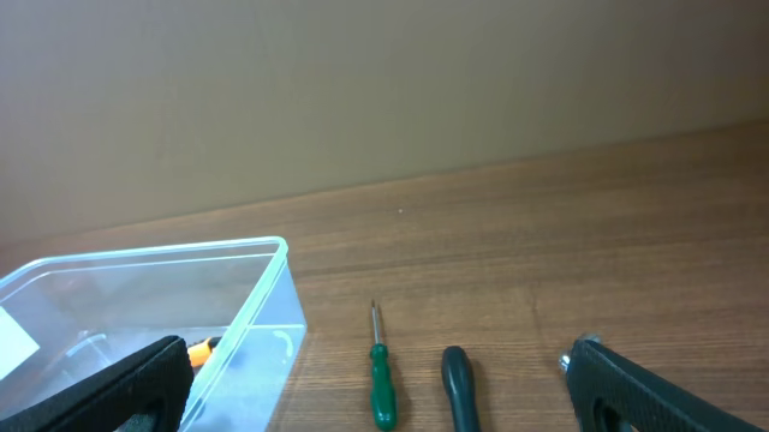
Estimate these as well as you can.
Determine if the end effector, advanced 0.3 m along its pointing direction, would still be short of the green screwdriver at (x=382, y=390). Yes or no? no
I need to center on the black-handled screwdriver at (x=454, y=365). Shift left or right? right
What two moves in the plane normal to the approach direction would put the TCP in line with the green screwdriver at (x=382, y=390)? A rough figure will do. 0.00 m right / 0.16 m down
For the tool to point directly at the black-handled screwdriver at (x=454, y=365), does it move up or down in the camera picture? down
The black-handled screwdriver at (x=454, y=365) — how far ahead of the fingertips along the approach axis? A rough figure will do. about 0.14 m
